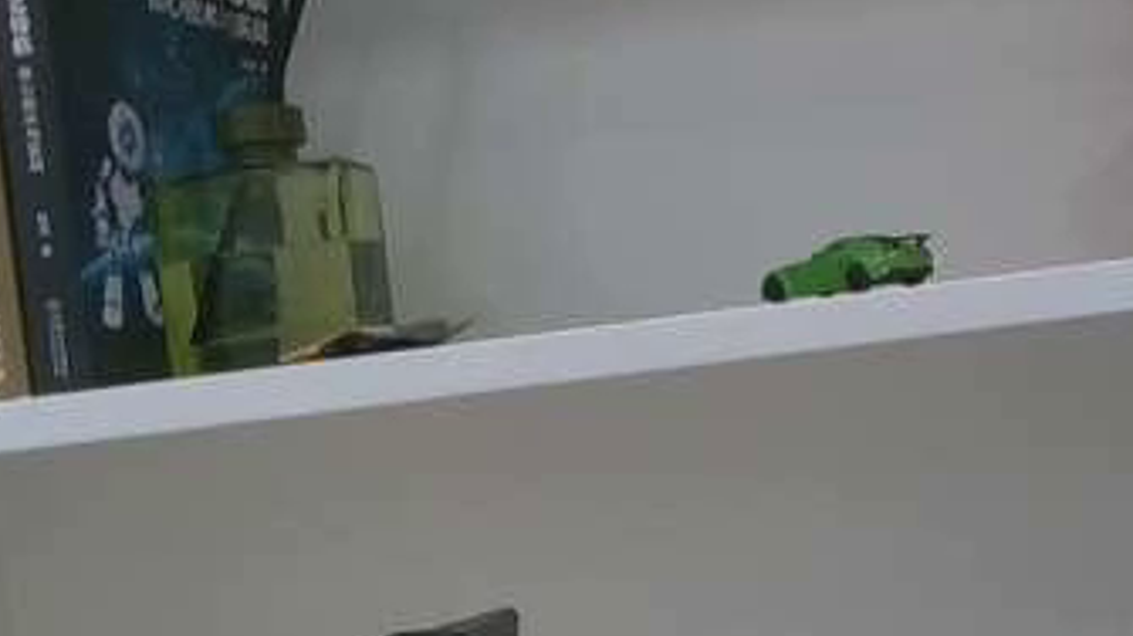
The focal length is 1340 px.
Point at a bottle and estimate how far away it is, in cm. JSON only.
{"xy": [272, 252], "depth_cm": 58.3}
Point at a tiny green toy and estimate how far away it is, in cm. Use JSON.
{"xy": [860, 262], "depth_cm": 55.4}
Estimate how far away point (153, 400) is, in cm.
47.0
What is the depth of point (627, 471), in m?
0.712
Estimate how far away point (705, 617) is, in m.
0.713
